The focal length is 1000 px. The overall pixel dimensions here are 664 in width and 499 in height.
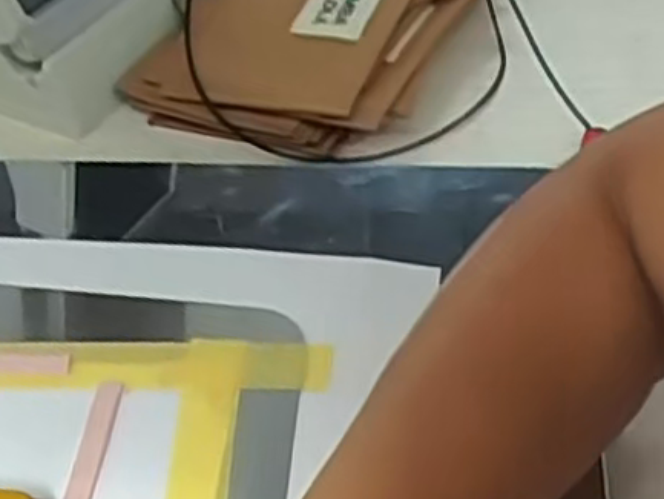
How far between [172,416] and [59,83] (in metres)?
0.234

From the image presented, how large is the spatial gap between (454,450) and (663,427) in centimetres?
15.0

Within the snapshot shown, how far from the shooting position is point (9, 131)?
0.588 meters

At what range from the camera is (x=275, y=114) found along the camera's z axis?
21.21 inches

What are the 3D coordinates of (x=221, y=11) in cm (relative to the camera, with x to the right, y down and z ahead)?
(-6.4, -13.8, 60.8)

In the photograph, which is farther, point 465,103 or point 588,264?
point 465,103

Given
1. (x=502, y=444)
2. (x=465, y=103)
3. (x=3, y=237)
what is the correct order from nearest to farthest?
1. (x=502, y=444)
2. (x=3, y=237)
3. (x=465, y=103)

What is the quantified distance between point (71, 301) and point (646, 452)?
0.840 ft

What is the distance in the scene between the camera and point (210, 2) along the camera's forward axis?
0.619 metres

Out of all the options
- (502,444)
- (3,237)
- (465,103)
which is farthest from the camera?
(465,103)

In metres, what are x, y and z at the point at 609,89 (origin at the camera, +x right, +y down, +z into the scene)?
(0.160, -0.091, 0.576)

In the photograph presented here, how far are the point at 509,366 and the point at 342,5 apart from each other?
1.091ft

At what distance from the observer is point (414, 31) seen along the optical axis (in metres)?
0.580

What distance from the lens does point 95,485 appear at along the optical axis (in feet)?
1.263

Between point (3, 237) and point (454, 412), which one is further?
point (3, 237)

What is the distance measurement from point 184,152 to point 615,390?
0.293 m

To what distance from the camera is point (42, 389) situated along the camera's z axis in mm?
417

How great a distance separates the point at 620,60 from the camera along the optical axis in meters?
0.588

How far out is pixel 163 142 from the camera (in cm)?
56.0

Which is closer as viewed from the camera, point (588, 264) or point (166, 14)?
point (588, 264)

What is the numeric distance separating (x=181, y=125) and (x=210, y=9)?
0.087 metres

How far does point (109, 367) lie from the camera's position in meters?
0.421

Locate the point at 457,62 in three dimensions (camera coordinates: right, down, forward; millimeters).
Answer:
(74, -109, 596)
